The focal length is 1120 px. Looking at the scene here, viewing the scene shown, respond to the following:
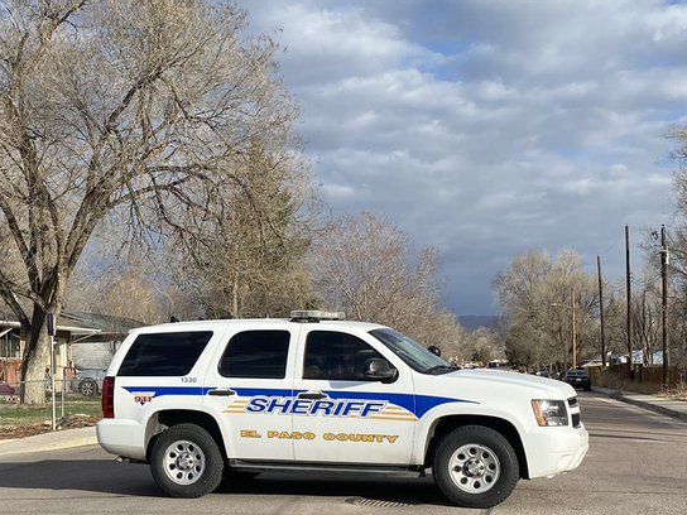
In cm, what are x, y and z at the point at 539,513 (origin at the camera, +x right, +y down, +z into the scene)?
(184, 243, 1081)

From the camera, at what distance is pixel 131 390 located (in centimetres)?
1206

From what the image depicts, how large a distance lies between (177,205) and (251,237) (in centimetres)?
233

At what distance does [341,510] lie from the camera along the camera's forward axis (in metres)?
11.0

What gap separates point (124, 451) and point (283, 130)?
2092cm

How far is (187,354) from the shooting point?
12095mm

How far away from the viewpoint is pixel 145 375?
12093 mm

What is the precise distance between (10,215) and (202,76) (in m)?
6.47

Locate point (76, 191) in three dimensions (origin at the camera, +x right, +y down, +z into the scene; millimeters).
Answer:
(-7493, -1888, 31153)

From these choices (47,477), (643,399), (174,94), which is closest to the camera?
(47,477)

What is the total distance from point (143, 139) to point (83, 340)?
24543mm

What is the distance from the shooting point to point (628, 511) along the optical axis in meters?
11.0

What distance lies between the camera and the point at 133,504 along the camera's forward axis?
454 inches

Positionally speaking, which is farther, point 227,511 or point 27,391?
point 27,391

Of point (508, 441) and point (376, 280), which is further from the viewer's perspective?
point (376, 280)

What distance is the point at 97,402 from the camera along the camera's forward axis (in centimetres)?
3502

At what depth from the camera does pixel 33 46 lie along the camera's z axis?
30419 mm

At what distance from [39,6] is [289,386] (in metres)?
21.9

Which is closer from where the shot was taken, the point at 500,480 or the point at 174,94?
the point at 500,480

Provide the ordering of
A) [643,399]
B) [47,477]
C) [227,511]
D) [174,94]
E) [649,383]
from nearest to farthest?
[227,511] < [47,477] < [174,94] < [643,399] < [649,383]

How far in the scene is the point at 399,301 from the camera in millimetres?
62367

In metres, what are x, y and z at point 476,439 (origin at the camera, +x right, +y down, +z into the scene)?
(1.29, 1.79, 11.13)

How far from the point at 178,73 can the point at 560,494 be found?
20823mm
